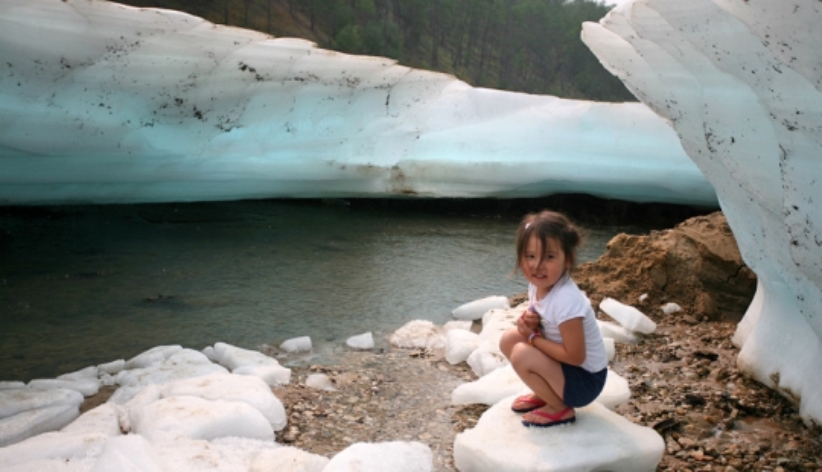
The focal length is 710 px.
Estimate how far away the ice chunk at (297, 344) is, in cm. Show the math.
Endpoints: (279, 347), (312, 342)
Real span ≈ 14.0 cm
Span in the image = √((312 − 279)² + (347 − 342)²) = 33 px
Distance from the camera = focal length × real span / span in the image = 710 × 14.0 / 33 = 301.2 cm
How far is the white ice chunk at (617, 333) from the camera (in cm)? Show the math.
Endpoints: (597, 321), (637, 341)
Real span ≈ 19.5 cm
Span in the image = √((637 − 597)² + (341 − 321)²) = 45 px
Distance from the camera = focal length × real span / span in the image = 710 × 19.5 / 45 = 307.7 cm
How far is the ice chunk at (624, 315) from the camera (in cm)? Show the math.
Endpoints: (600, 302), (655, 330)
Real span ≈ 26.9 cm
Span in the image = √((655 − 600)² + (330 − 302)²) = 62 px
Distance from the camera = focal length × real span / span in the image = 710 × 26.9 / 62 = 308.0 cm
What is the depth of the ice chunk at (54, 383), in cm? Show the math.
Endpoints: (27, 386), (99, 388)
Real span ≈ 25.0 cm
Span in the image = √((99 − 27)² + (388 − 386)²) = 72 px
Distance from the camera = focal length × real span / span in the image = 710 × 25.0 / 72 = 246.5 cm
